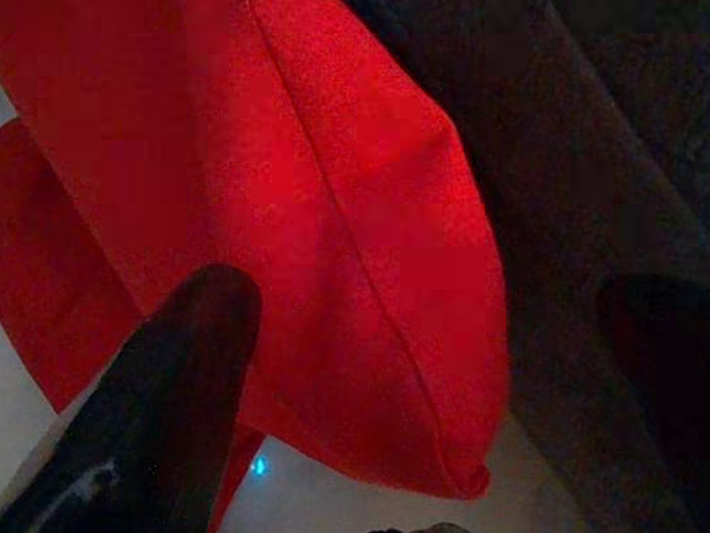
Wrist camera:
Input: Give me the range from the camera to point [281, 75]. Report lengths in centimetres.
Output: The distance from the camera to point [281, 75] is 11.7 cm.
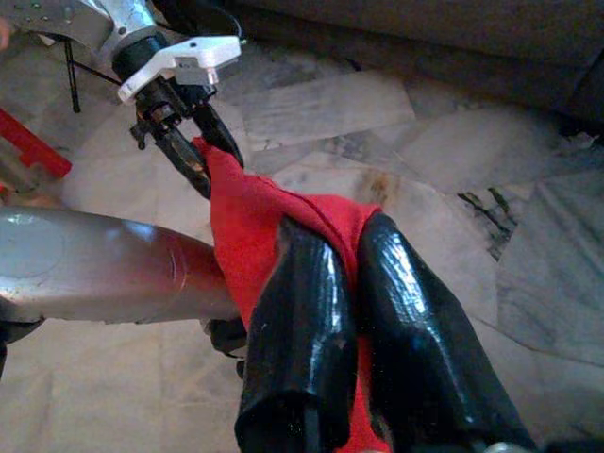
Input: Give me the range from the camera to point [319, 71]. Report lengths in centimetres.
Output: The distance from the camera to point [319, 71] is 129.4 cm.
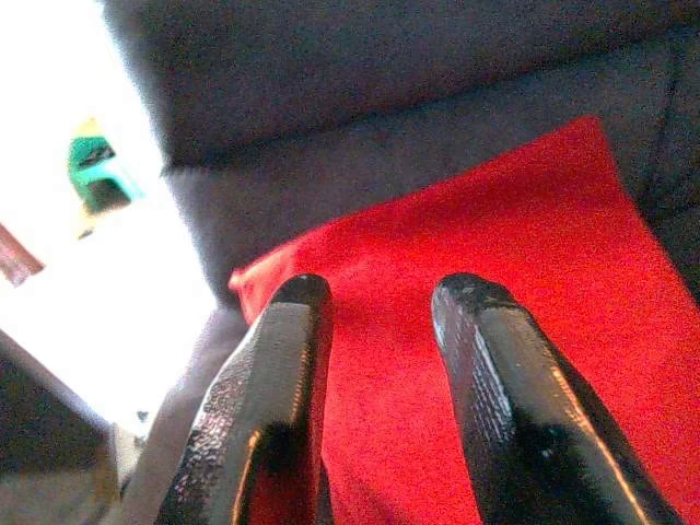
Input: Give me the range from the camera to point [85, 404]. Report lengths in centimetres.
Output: The distance from the camera to point [85, 404] is 91.5 cm.
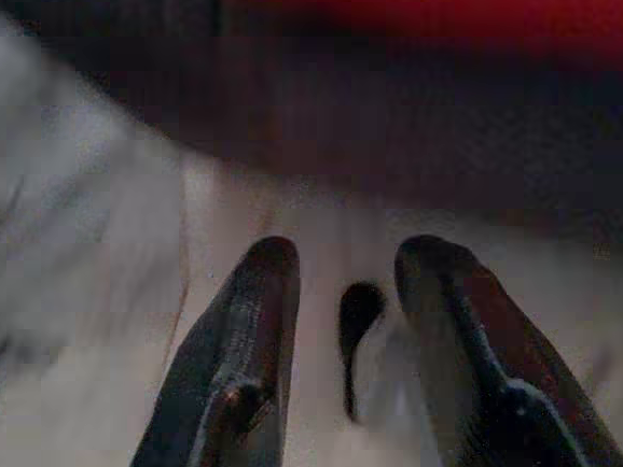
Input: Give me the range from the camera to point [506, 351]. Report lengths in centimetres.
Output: The distance from the camera to point [506, 351] is 6.1 cm.
